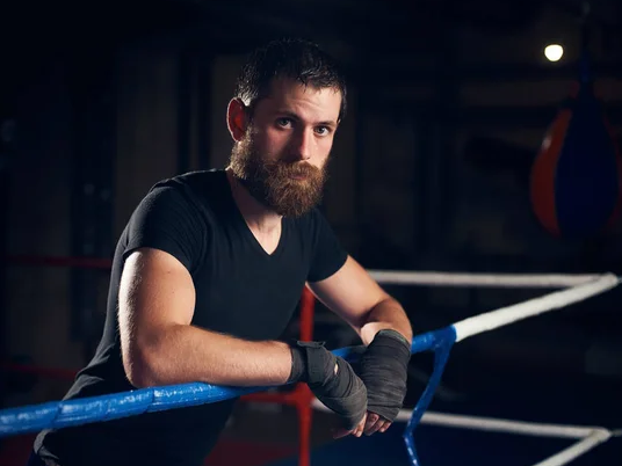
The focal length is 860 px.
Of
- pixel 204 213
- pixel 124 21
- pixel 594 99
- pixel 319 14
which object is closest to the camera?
pixel 204 213

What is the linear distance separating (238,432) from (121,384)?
3.13 m

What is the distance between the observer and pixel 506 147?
8.63 meters

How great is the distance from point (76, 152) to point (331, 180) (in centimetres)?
372

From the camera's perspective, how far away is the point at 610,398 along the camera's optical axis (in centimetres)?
587

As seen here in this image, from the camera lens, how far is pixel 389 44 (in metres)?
8.05

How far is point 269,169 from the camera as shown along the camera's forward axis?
1.58m

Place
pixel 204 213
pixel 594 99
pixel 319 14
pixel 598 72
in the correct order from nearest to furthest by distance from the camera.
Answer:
pixel 204 213
pixel 594 99
pixel 319 14
pixel 598 72

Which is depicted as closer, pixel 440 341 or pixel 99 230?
pixel 440 341

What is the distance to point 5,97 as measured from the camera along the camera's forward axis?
4396 mm

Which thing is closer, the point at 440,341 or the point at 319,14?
the point at 440,341

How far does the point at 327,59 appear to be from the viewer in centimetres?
164

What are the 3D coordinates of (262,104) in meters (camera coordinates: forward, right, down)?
(1.62, -0.09, -0.24)

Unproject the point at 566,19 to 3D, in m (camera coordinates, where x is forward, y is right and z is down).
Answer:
(8.50, 2.51, -2.10)

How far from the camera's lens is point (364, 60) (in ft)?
29.0

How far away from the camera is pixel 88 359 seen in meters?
5.44

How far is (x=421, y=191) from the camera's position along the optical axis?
883 centimetres

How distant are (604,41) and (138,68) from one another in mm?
4692

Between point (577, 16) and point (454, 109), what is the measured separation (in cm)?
455

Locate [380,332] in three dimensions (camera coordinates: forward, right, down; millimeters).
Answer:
(1635, 131, 188)

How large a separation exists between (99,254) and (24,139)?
3.02 ft

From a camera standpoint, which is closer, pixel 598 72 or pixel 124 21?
pixel 124 21

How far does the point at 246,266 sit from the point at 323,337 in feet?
16.4
